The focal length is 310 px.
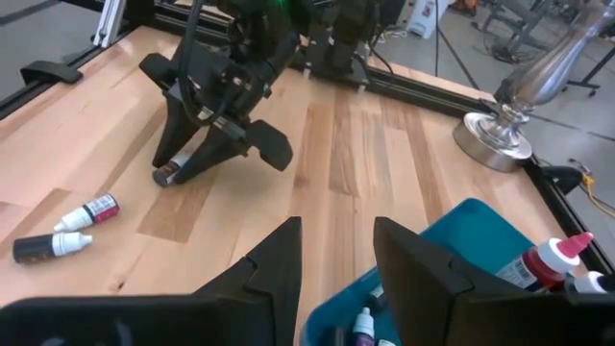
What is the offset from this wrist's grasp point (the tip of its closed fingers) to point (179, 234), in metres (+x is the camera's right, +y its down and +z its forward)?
(-0.130, 0.037, 0.181)

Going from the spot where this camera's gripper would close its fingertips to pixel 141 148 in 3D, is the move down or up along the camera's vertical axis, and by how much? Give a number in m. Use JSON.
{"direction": "up", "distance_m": 0.049}

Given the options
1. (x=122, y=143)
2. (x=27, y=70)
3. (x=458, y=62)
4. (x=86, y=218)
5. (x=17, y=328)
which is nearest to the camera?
(x=17, y=328)

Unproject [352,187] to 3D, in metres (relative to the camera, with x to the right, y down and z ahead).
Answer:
(0.056, 0.016, 0.398)

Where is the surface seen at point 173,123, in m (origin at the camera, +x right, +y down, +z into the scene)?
(-0.139, -0.053, 0.323)

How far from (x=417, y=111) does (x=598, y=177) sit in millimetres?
2833

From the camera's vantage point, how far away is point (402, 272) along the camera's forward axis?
8.2cm

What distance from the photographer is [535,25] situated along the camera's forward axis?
14.482ft

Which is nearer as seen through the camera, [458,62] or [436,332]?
[436,332]

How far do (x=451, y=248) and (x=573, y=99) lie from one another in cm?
461.5

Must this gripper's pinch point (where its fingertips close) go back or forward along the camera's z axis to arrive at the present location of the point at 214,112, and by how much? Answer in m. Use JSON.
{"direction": "forward", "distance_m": 0.176}

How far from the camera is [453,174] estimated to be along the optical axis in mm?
480

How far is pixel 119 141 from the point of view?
1.152 ft

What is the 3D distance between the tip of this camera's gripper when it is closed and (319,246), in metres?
0.220

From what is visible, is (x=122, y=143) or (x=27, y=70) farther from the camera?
(x=27, y=70)

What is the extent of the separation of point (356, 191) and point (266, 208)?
0.395ft

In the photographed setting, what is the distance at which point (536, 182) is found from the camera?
52.0cm

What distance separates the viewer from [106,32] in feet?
1.558

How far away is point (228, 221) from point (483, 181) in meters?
0.399

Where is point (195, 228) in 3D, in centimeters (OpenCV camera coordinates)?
(-10.8, 5.1, 30.0)

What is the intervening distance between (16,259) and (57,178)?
9.5 cm

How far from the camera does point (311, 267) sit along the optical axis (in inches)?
11.93

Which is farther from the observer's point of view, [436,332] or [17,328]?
[436,332]

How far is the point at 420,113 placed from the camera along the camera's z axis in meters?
0.596

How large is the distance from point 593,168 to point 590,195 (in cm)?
50.5

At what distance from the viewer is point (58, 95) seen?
377 millimetres

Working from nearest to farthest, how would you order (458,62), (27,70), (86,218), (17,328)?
(17,328) < (86,218) < (27,70) < (458,62)
